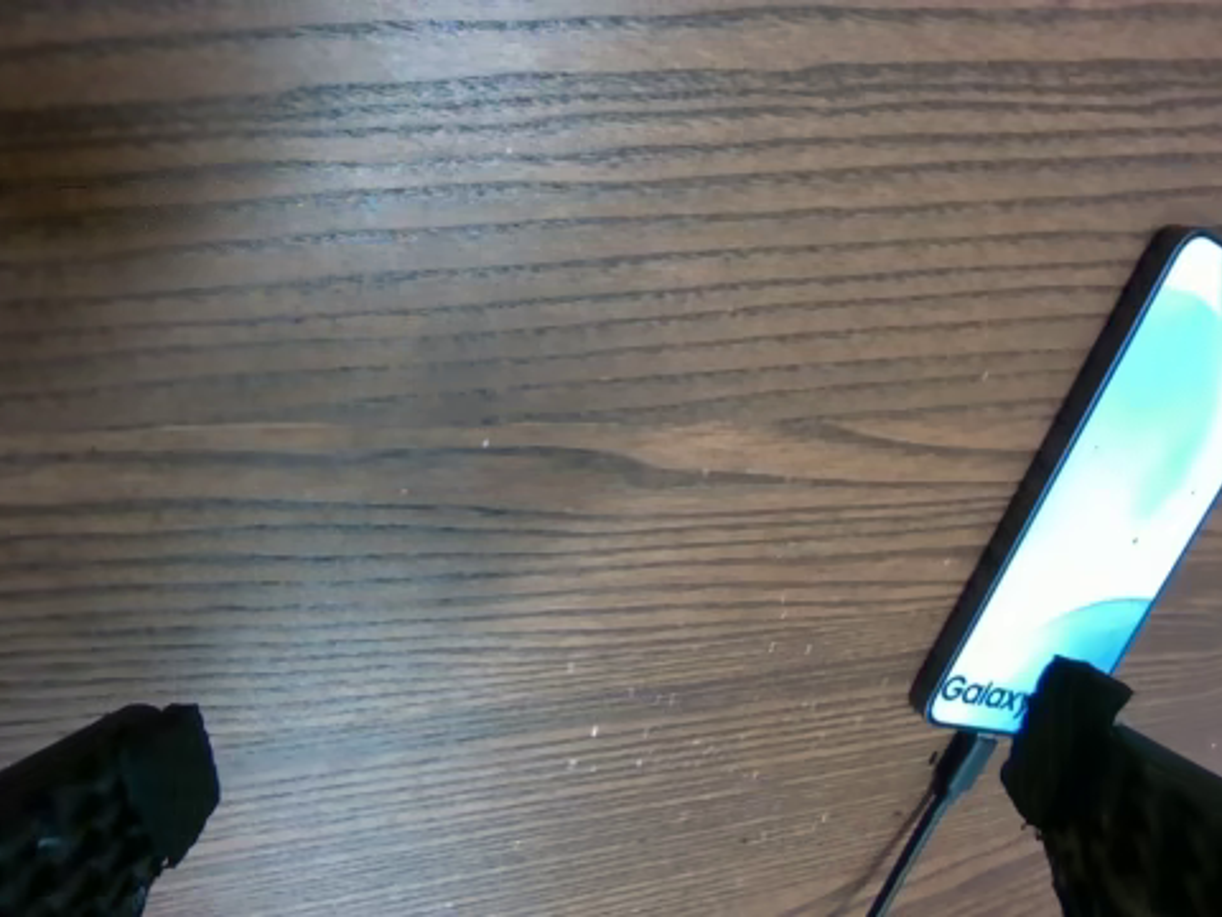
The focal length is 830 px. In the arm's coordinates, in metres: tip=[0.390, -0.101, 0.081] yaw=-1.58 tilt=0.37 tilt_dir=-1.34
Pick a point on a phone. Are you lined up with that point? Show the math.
Phone: pixel (1210, 327)
Spot straight below the gripper: (429, 476)
Error right in the picture ≈ 0.218 m
Error up in the picture ≈ 0.019 m
Picture right, in the arm's axes = (cos(yaw), sin(yaw)) = (cos(-1.58), sin(-1.58)) = (-0.009, -1.000)
Picture up, in the arm's axes = (-sin(yaw), cos(yaw)) = (1.000, -0.009)
Move = error right × picture right + error up × picture up = 0.218 × (-0.009, -1.000) + 0.019 × (1.000, -0.009) = (0.017, -0.218) m
Goal = tip + move = (0.390, -0.101) + (0.017, -0.218) = (0.407, -0.319) m
Length of the move = √(0.017² + (-0.218)²) = 0.219 m
Lined up (within 0.02 m)? 0.219 ≥ 0.02, so no
